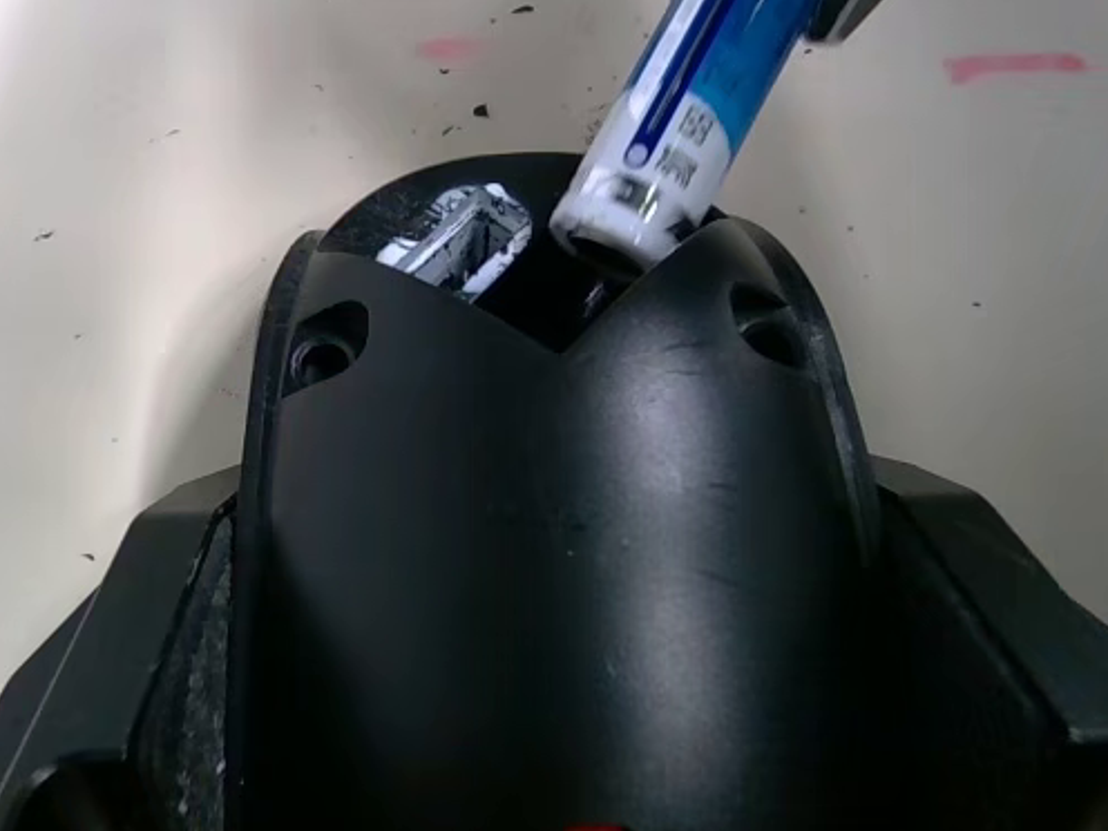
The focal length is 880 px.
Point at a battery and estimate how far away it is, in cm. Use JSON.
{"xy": [646, 182], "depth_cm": 9.1}
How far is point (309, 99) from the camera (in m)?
0.14
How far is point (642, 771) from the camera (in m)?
0.07
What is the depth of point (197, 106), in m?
0.14
